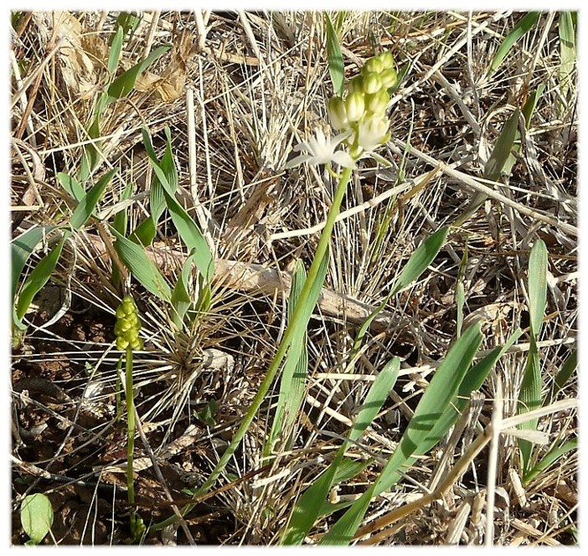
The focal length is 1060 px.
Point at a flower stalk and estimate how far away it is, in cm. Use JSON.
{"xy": [128, 346], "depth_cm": 40.6}
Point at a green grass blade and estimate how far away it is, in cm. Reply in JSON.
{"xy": [532, 357], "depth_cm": 44.7}
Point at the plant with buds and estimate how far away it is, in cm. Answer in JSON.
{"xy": [355, 117], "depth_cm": 34.6}
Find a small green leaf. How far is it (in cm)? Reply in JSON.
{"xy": [405, 278], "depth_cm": 47.2}
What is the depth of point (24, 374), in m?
0.492
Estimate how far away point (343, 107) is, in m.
0.346
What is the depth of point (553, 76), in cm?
59.1
